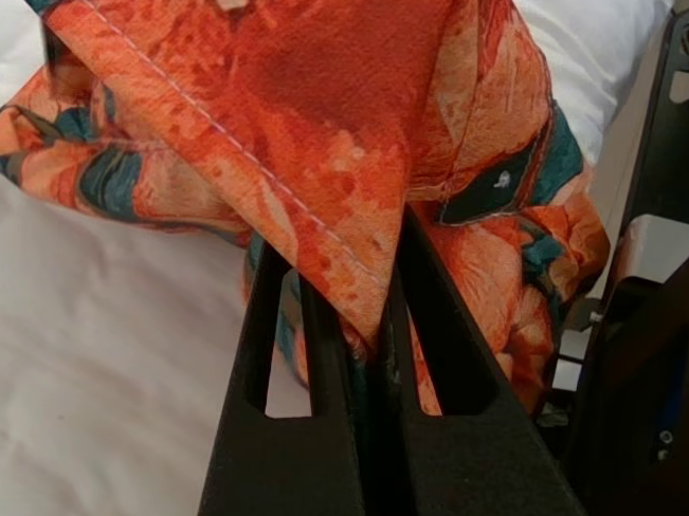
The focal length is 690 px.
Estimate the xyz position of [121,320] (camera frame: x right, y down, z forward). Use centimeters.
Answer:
(-13.4, 3.8, 40.0)

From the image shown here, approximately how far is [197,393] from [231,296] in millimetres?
61

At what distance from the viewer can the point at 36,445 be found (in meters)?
0.369

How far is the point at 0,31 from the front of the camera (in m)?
0.416

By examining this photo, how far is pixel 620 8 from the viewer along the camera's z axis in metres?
0.561

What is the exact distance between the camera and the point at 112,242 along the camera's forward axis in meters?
0.409

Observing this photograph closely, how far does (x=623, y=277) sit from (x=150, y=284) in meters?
0.311

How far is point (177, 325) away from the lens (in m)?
0.406

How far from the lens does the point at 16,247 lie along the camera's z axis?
39.8cm

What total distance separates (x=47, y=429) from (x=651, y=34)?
543 millimetres

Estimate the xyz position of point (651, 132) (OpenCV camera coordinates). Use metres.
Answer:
(0.228, -0.094, 0.533)

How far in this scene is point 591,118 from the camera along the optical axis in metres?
0.522

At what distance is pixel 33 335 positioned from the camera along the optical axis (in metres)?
0.387
